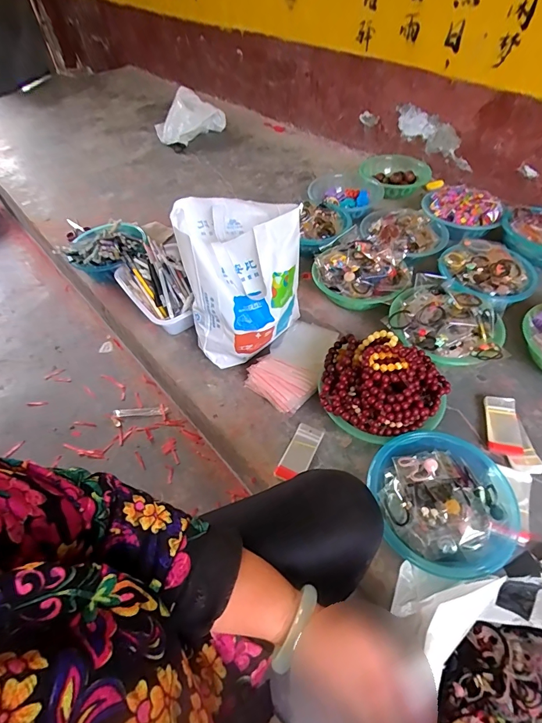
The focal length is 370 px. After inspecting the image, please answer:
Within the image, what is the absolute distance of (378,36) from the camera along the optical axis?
1.238 m

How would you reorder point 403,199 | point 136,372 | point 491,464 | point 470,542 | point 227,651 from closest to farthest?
1. point 227,651
2. point 470,542
3. point 491,464
4. point 136,372
5. point 403,199

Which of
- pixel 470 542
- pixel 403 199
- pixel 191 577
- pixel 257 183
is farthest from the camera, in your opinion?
pixel 257 183

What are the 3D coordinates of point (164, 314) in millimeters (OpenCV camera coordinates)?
(-263, -116, 915)

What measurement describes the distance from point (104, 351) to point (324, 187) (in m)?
0.913

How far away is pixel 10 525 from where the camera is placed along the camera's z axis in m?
0.237

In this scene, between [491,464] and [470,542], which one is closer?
[470,542]

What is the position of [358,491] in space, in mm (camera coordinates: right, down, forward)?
(106, 157, 447)

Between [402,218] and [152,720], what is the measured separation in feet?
3.775

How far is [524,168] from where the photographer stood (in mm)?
1134

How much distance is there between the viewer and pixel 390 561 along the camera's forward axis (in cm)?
60.7

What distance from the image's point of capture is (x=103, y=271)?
41.59 inches

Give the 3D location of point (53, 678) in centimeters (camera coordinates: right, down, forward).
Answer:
(-10.8, 15.7, 18.4)

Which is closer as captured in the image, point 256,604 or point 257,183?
point 256,604

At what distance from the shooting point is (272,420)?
777 millimetres

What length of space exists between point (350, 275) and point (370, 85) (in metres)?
0.921

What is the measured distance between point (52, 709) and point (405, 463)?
57.1 centimetres

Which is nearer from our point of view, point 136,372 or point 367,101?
point 136,372

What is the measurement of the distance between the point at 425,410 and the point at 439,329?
0.214 metres

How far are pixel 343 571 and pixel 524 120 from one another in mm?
1315

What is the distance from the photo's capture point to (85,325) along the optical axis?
1.287m

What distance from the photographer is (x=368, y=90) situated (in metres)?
1.358

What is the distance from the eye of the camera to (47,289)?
142.8 centimetres
